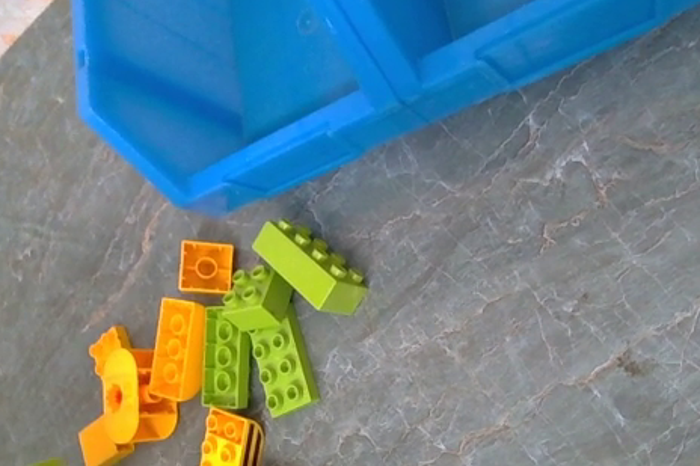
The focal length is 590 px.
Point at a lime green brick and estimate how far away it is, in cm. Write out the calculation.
Pixel: (317, 272)
Edge pixels: (266, 226), (355, 307)
Size in the image = √((355 - 266)² + (307 - 226)²) = 120 px
True size ≈ 6.9 cm
Distance = focal length × true size / size in the image = 590 × 6.9 / 120 = 33.9 cm
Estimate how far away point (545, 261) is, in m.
0.285
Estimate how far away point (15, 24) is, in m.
0.562
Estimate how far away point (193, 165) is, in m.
0.347
